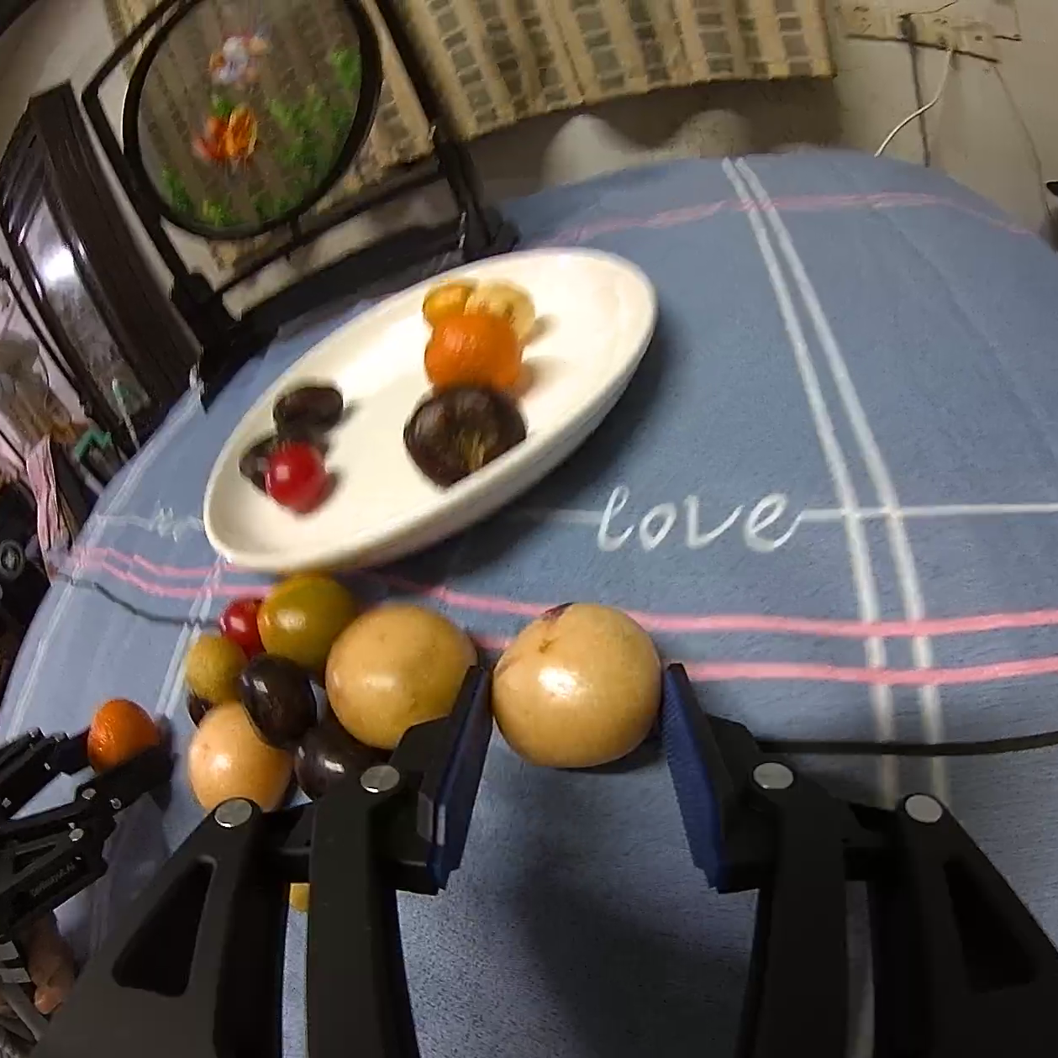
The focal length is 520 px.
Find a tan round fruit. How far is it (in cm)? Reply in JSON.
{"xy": [575, 686], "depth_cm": 10.7}
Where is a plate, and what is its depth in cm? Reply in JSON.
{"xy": [586, 286], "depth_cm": 26.0}
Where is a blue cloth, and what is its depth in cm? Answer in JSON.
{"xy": [964, 421], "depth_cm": 14.3}
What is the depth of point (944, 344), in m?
0.167
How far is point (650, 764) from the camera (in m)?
0.123
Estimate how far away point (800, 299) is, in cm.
21.5
